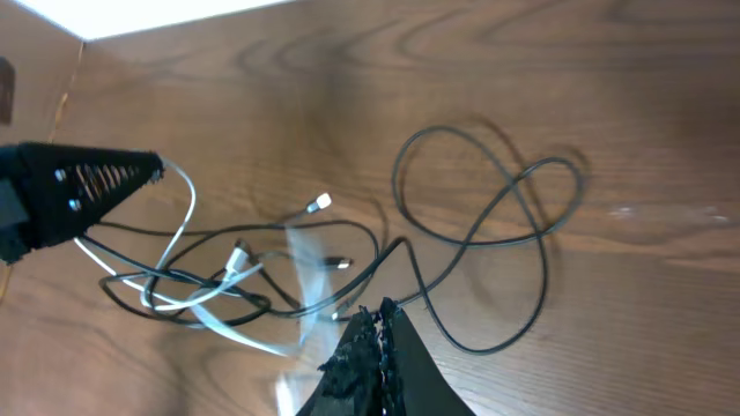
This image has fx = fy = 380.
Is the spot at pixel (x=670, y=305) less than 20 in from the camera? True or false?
True
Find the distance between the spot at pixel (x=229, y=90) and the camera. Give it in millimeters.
622 mm
